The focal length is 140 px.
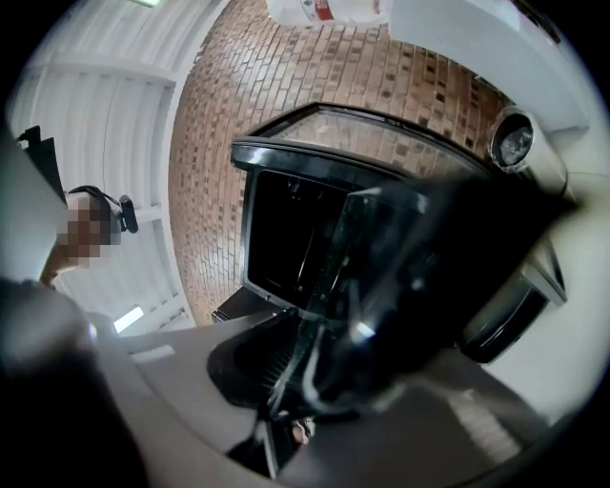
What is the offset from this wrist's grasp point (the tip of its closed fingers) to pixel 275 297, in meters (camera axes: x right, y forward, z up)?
(-0.080, 0.277, -0.108)

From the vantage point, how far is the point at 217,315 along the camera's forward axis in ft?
1.922

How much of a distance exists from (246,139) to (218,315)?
28.81 inches

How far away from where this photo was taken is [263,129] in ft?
0.791

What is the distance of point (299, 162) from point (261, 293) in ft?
1.171

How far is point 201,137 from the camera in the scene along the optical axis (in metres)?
0.736

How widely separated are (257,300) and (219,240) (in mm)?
547

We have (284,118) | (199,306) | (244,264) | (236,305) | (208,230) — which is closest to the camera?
(284,118)

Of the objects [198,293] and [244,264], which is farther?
[198,293]

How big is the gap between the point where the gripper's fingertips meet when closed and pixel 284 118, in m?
0.384

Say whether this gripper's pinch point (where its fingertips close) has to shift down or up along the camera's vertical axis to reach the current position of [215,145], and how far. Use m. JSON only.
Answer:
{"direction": "up", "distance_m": 0.655}

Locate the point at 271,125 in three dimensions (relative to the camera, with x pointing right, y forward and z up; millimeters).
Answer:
(-76, 253, 245)

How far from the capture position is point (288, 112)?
11.23 inches

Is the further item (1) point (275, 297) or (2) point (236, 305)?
(2) point (236, 305)

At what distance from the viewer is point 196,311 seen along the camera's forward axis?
1.656 meters

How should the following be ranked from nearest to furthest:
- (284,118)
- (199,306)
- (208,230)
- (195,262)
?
(284,118) < (208,230) < (195,262) < (199,306)

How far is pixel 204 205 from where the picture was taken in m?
0.905

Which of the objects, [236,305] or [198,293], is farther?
[198,293]

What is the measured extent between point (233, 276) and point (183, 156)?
3.463 ft

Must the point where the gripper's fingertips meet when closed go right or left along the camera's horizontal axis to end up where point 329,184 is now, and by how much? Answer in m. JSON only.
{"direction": "right", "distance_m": 0.040}

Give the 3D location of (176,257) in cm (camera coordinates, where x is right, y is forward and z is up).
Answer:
(-152.2, 134.4, -20.2)

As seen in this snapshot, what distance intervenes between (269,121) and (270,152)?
0.123 meters

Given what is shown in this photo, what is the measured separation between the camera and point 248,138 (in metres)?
0.209

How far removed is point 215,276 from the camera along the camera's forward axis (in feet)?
3.707

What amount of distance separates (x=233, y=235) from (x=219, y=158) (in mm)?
503

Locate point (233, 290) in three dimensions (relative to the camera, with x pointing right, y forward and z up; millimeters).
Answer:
(-621, 1101, -418)

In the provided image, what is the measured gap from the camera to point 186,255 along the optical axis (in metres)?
1.229
